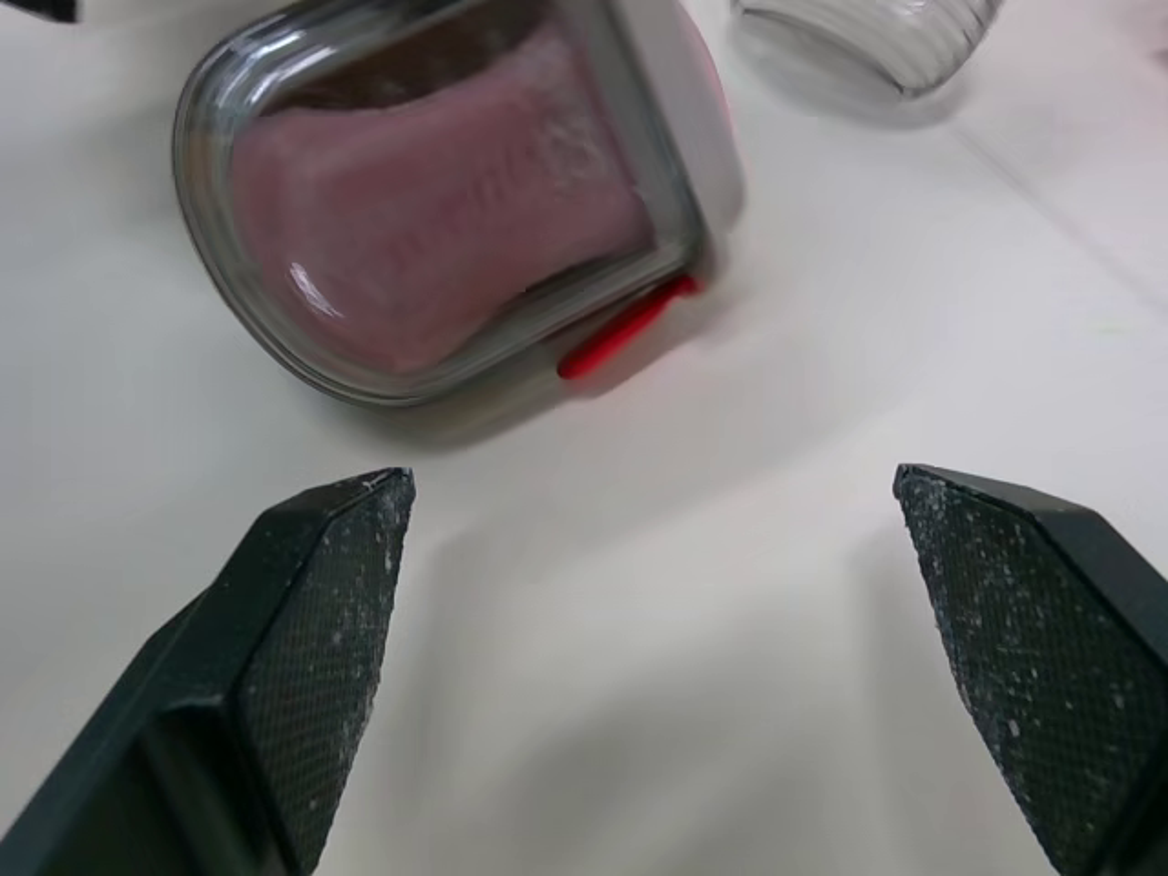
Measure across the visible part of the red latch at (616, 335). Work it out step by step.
True span ≈ 3.2 cm
Endpoints: (563, 377), (691, 277)
Apparent span = √((691 − 563)² + (377 − 277)²) = 162 px
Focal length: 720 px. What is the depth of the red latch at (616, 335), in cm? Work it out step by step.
Distance = focal length × true span ÷ apparent span = 720 × 3.2 ÷ 162 = 14.2 cm
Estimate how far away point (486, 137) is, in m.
0.11
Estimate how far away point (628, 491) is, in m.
0.13
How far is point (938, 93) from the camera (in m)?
0.19
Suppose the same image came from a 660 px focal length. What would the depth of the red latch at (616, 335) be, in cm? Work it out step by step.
Distance = focal length × true span ÷ apparent span = 660 × 3.2 ÷ 162 = 13.0 cm
